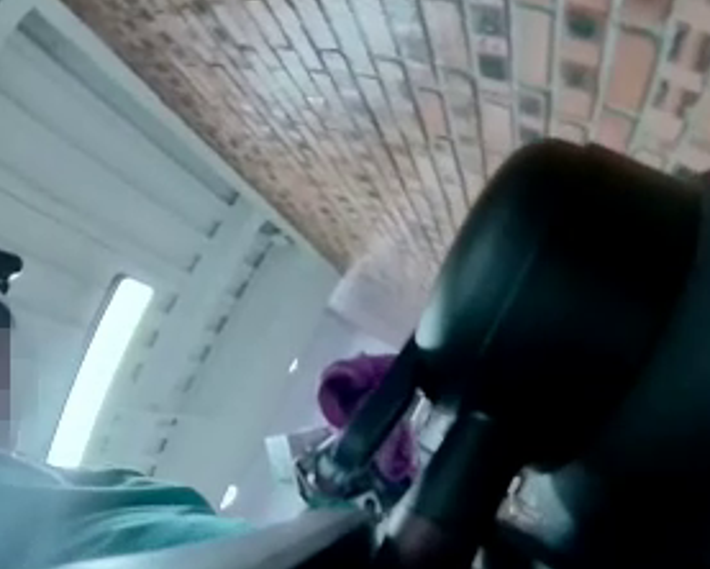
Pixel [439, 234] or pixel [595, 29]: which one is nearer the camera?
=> pixel [595, 29]
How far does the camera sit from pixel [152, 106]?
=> roughly 1.51 metres
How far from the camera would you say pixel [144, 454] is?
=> roughly 2.48 metres
